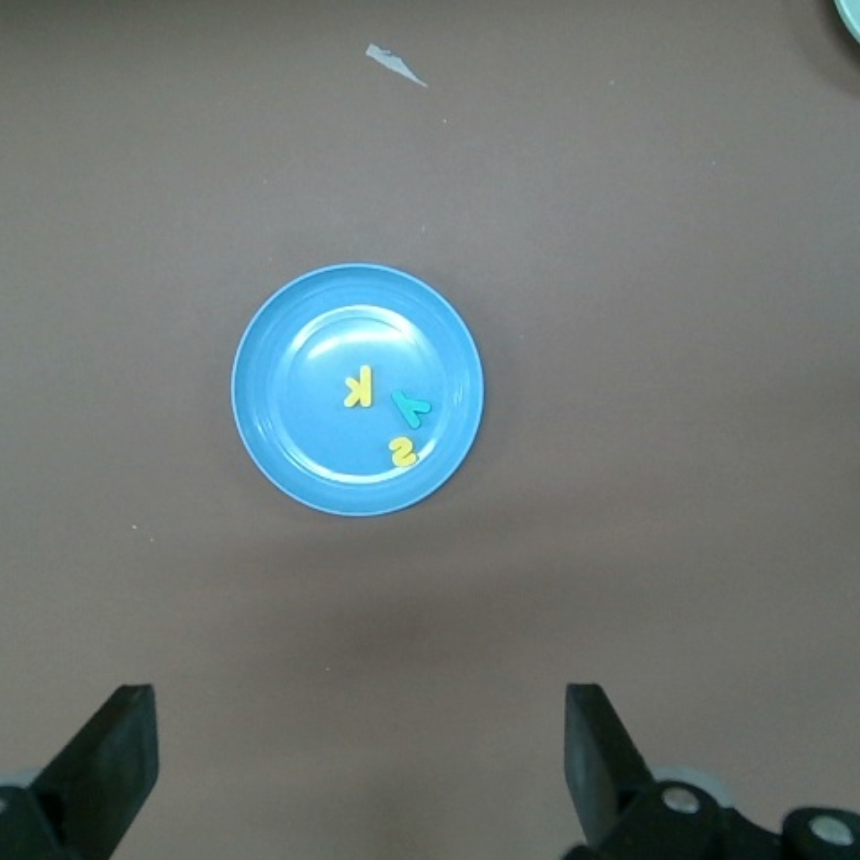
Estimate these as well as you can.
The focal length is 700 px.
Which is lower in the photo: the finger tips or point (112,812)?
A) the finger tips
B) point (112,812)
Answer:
B
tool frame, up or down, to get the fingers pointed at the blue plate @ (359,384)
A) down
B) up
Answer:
B
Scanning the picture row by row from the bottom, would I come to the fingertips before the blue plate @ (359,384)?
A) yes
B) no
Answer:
A
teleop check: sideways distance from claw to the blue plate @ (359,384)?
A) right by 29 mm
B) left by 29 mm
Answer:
B
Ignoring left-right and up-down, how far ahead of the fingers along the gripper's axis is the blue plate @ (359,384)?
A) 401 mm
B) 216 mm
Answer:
A
